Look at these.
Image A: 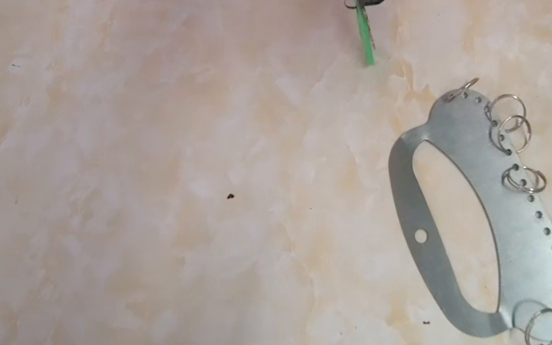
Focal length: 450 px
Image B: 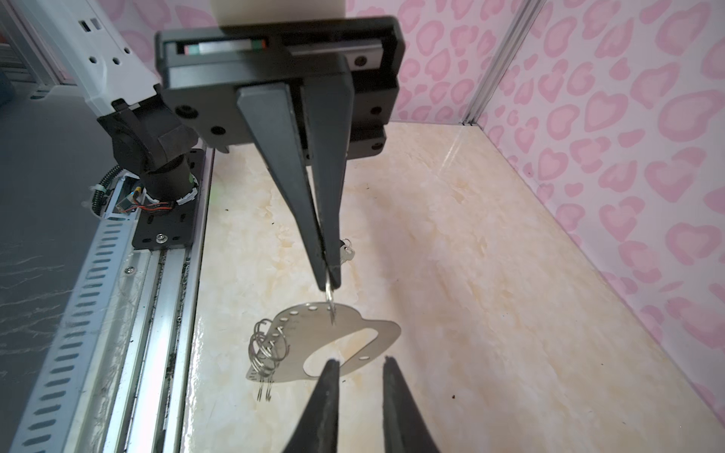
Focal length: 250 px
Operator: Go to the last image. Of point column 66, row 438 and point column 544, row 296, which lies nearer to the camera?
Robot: The nearer one is point column 66, row 438.
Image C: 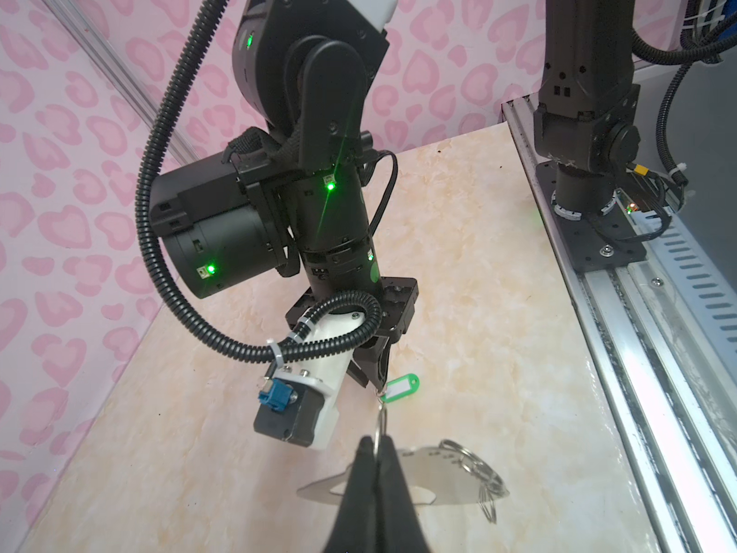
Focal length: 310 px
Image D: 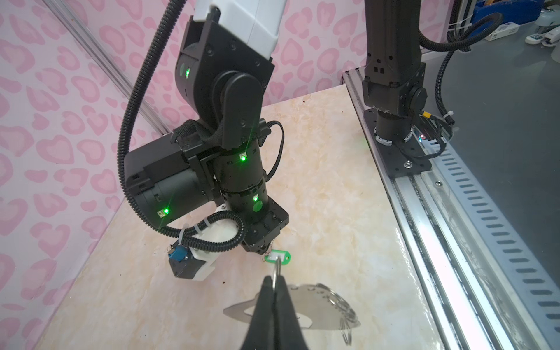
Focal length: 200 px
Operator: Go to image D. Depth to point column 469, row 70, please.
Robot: 18.3 in, roughly.
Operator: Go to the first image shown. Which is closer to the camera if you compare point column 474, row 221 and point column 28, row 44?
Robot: I'd say point column 474, row 221.
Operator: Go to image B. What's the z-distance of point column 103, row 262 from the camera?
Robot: I'd estimate 12.9 in.
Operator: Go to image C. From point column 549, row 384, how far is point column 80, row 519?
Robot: Around 23.2 in.
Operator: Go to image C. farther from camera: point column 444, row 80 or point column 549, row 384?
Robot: The more distant is point column 444, row 80.
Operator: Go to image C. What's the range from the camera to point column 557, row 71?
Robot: The camera is 11.0 in from point column 557, row 71.
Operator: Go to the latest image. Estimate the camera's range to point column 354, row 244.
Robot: Somewhere near 12.5 in.
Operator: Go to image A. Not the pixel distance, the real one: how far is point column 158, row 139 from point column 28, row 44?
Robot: Around 5.4 in.
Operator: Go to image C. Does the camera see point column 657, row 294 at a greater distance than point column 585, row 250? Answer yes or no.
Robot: no
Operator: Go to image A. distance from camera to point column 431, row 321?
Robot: Maybe 9.9 in.
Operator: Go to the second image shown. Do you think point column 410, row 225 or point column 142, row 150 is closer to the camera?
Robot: Closer: point column 142, row 150
